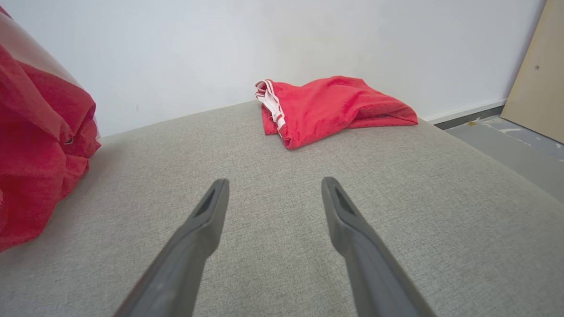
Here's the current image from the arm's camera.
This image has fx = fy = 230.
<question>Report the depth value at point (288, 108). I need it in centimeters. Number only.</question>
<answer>34.1</answer>
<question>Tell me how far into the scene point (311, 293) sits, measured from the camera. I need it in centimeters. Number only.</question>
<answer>15.5</answer>
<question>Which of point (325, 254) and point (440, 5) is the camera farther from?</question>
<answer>point (440, 5)</answer>
